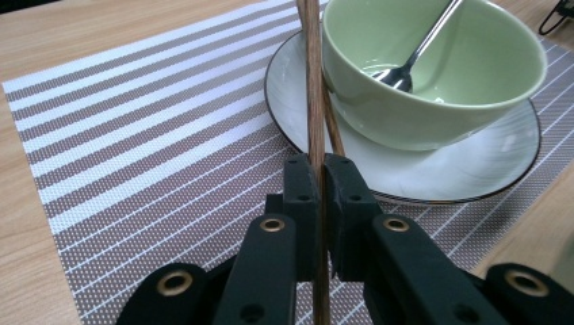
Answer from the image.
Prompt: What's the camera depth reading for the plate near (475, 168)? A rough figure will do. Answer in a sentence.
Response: From where the picture was taken, the plate near (475, 168) is about 19 centimeters away.

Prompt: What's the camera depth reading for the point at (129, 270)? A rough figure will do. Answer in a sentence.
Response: From where the picture was taken, the point at (129, 270) is about 15 centimeters away.

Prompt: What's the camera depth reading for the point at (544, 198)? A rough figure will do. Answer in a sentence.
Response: From where the picture was taken, the point at (544, 198) is about 19 centimeters away.

